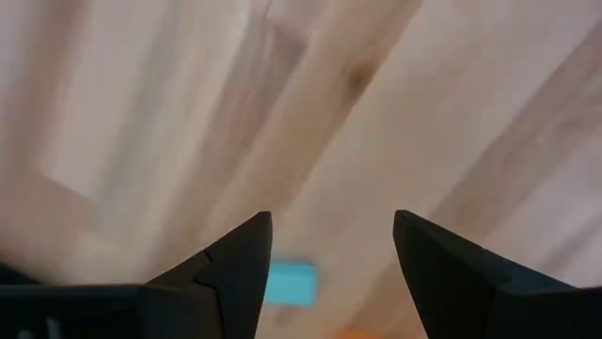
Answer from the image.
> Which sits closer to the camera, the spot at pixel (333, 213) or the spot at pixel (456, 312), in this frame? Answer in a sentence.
Of the two, the spot at pixel (333, 213) and the spot at pixel (456, 312), the one nearest the camera is the spot at pixel (456, 312).
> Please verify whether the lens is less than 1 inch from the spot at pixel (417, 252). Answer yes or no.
No.
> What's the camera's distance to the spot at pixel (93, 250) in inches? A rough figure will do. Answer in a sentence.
The spot at pixel (93, 250) sits 11 inches from the camera.
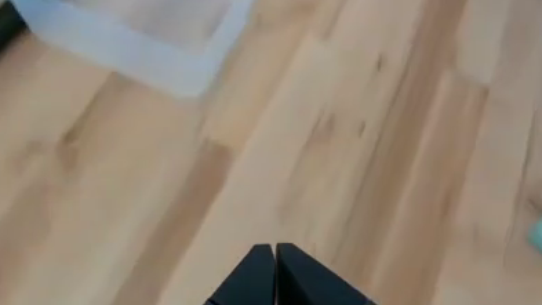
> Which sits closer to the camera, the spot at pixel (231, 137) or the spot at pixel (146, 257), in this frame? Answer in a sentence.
Of the two, the spot at pixel (231, 137) and the spot at pixel (146, 257), the one nearest the camera is the spot at pixel (146, 257).
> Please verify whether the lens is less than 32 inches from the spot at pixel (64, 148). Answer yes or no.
Yes.
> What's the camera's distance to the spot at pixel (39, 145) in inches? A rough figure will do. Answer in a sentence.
The spot at pixel (39, 145) sits 13 inches from the camera.
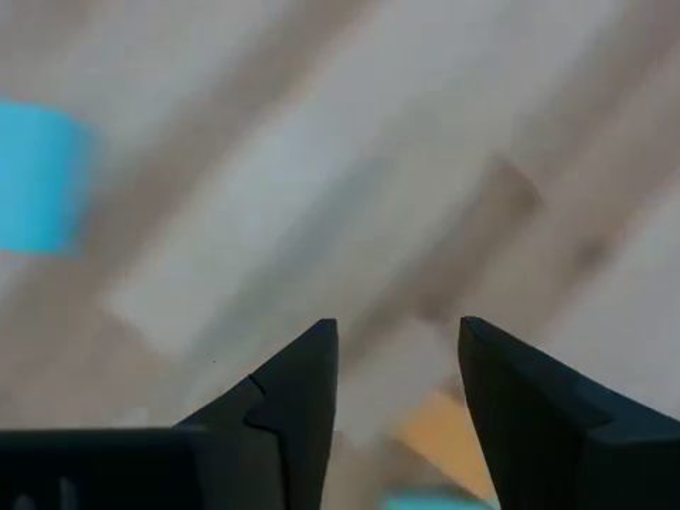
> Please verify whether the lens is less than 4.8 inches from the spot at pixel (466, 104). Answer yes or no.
No.
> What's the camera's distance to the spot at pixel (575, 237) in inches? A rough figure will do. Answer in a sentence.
The spot at pixel (575, 237) sits 9 inches from the camera.
